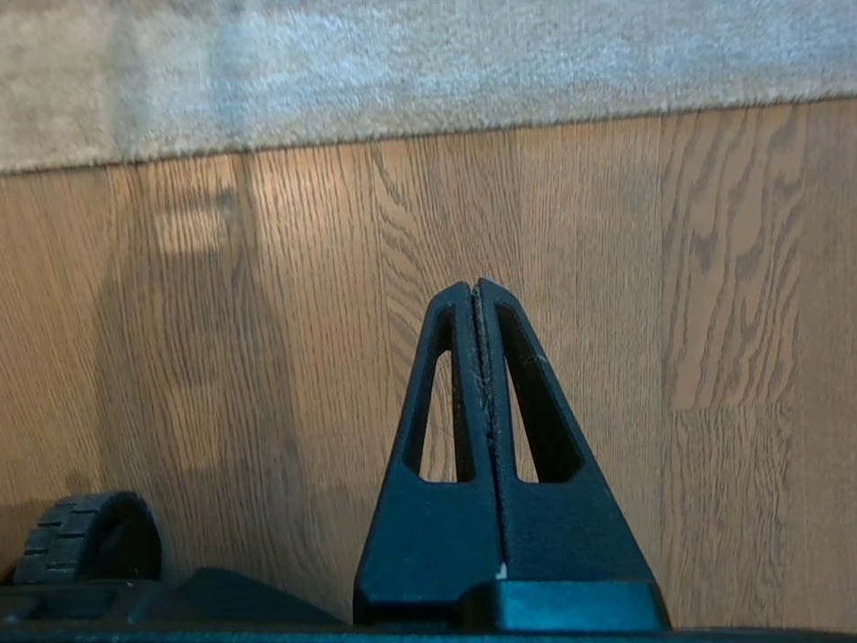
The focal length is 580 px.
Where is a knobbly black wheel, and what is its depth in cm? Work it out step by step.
Location: (92, 538)
Edges: (26, 539), (158, 535)
Apparent size = sqrt((158 - 26)**2 + (539 - 535)**2) = 132 px
Actual size ~ 11.5 cm
Depth = focal length * actual size / apparent size = 580 * 11.5 / 132 = 50.5 cm
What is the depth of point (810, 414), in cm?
53.9
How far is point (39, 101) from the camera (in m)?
0.488
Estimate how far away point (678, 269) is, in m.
0.513
